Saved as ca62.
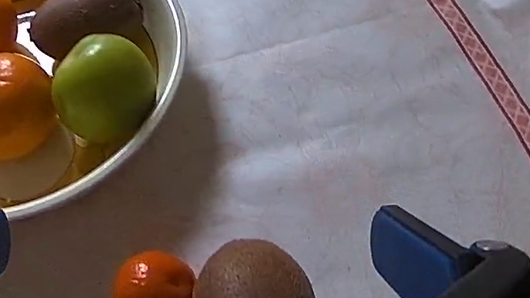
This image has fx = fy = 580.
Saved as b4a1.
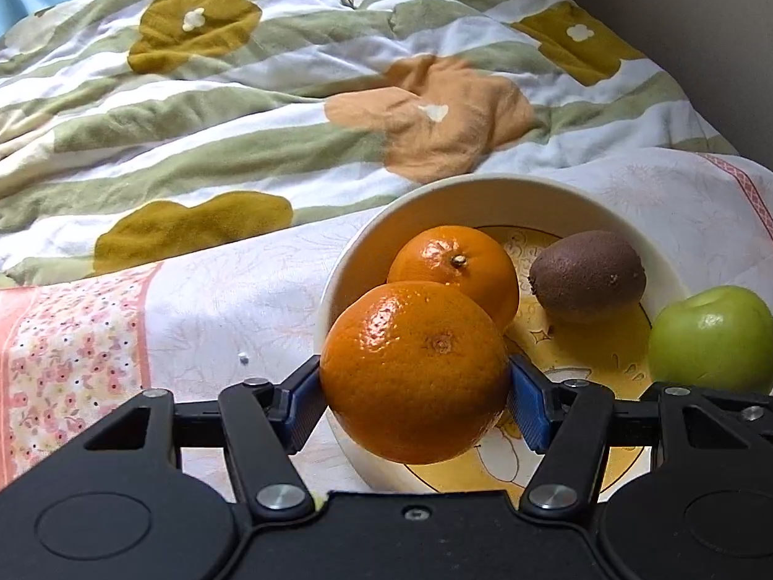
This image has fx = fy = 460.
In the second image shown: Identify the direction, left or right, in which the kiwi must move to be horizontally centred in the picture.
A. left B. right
A.
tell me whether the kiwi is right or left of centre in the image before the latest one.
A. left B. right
A.
